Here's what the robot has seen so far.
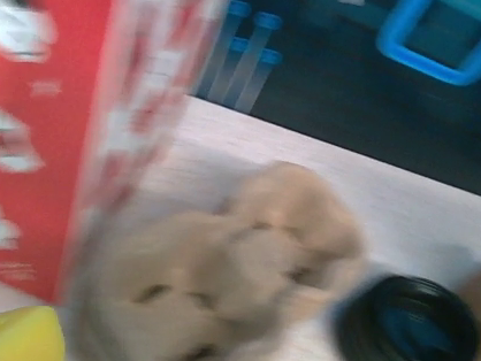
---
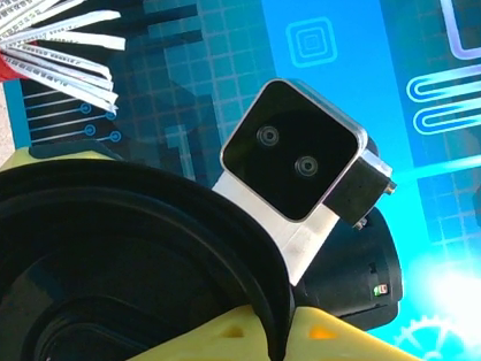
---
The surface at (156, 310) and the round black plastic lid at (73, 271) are 2.2 centimetres apart.
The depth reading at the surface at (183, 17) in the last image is 73.7 centimetres.
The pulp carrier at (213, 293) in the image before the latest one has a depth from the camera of 29.5 centimetres.
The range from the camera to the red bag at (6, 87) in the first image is 21.4 centimetres.
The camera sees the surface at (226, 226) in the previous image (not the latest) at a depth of 29.9 centimetres.
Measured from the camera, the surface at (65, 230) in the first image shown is 26.7 centimetres away.
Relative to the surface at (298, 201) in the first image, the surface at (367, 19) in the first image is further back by 11.2 centimetres.
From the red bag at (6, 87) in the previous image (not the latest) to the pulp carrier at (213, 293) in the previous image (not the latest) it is 16.9 centimetres.
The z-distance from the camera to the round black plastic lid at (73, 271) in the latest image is 10.8 centimetres.
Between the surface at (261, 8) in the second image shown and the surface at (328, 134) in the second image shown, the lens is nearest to the surface at (328, 134) in the second image shown.
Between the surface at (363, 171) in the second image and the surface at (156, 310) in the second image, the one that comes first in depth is the surface at (156, 310) in the second image.
